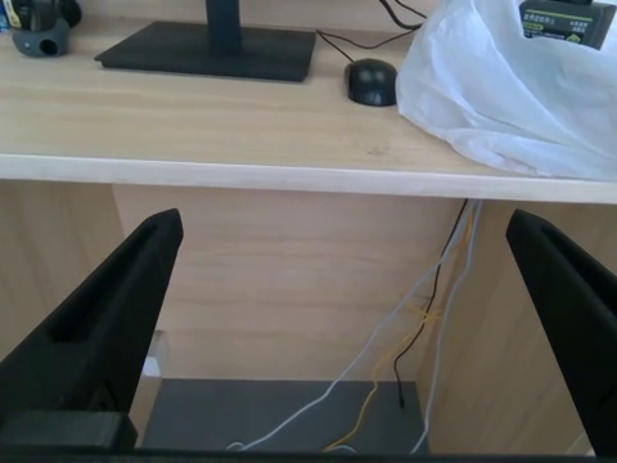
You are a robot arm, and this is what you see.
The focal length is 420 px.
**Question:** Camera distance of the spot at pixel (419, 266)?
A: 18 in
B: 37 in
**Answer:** B

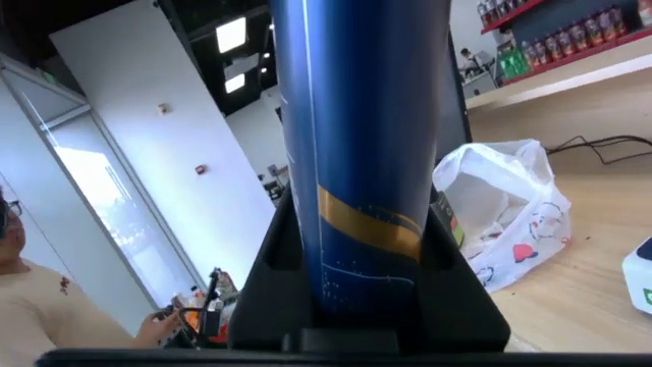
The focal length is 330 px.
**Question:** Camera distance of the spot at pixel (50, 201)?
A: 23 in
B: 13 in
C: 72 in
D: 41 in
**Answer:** C

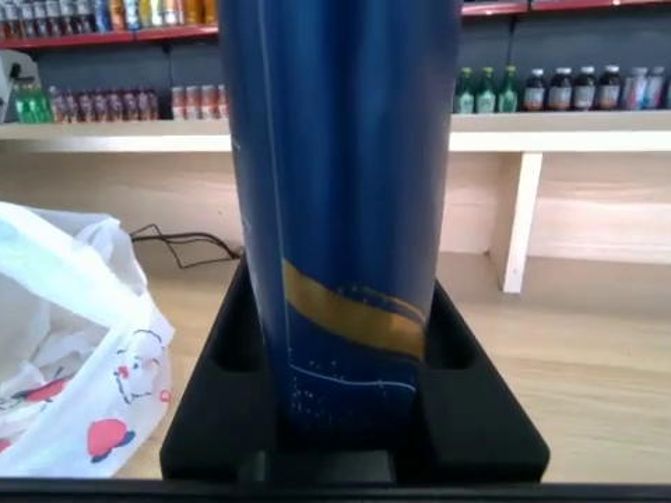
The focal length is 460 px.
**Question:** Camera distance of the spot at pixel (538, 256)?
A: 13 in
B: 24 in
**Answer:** B

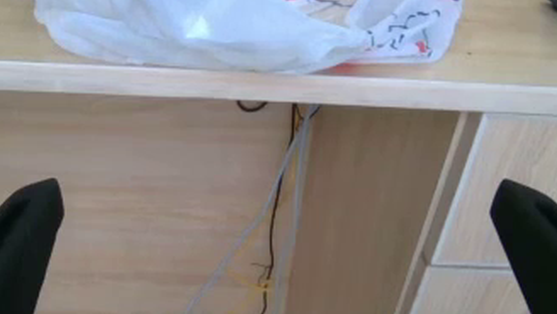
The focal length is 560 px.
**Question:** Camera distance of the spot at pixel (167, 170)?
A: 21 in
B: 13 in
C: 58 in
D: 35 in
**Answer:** D

